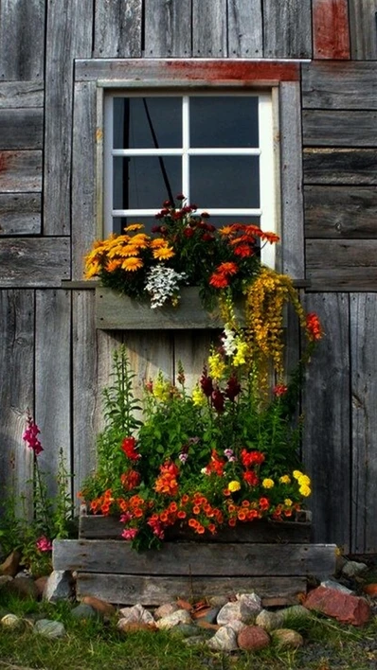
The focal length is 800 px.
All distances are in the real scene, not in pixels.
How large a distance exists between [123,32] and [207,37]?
0.56 meters

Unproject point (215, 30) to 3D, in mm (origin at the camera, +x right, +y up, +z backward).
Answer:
(178, 2007, -5290)

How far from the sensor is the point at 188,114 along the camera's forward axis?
5.34m

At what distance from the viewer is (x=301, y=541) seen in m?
4.23

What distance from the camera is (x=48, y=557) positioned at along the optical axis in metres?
4.70

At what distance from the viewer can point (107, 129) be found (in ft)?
17.4

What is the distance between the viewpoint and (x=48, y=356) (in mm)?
5148

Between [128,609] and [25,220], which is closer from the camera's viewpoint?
[128,609]

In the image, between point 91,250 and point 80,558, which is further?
point 91,250

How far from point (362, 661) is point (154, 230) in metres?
2.66

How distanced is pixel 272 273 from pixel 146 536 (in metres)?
1.76

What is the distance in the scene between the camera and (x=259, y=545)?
4.16 metres

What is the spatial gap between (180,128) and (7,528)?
9.23 feet

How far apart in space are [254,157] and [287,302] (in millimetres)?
1025

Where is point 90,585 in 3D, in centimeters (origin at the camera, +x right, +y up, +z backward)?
(-51, -130, -416)

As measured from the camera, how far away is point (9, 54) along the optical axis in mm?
5306

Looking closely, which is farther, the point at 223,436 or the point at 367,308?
the point at 367,308

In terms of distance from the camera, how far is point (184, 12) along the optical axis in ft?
17.4

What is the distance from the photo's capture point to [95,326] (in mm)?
5125

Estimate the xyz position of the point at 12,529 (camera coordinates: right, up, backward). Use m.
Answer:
(-1.07, -1.19, -4.90)

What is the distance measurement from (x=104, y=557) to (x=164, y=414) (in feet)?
2.84
